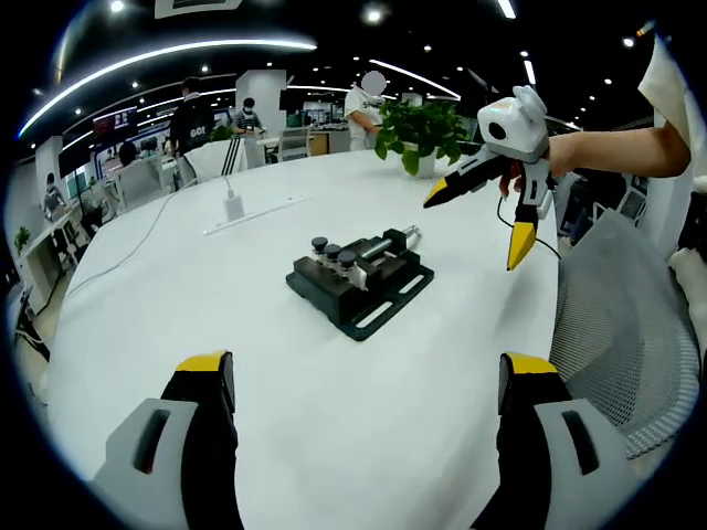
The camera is 186 mm above the table.
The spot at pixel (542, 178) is 162 mm above the table.
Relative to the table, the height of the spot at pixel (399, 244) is 35 mm.
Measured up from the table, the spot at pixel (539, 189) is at 150 mm.
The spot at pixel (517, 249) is 96 mm above the table.
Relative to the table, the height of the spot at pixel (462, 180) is 127 mm.
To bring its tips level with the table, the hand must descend 74 mm.
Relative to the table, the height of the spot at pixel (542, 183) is 157 mm.
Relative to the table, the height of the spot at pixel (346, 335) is 0 mm.
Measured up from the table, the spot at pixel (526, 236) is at 108 mm.
